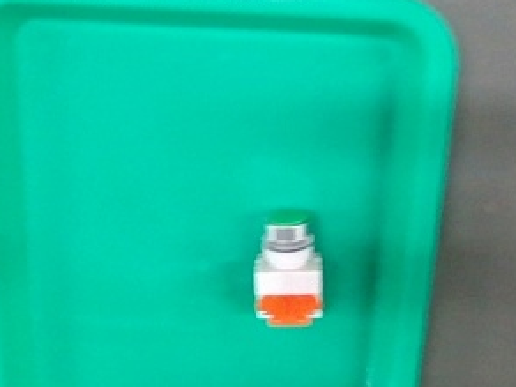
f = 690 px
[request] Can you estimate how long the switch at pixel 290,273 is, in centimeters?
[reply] Approximately 6.0 cm.
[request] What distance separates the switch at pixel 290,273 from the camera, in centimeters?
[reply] Approximately 38.2 cm.
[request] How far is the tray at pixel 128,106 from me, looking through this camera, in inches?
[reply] Approximately 15.2 in.
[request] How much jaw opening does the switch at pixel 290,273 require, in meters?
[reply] Approximately 0.037 m.
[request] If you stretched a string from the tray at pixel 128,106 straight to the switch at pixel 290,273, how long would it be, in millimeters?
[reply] Approximately 131 mm.
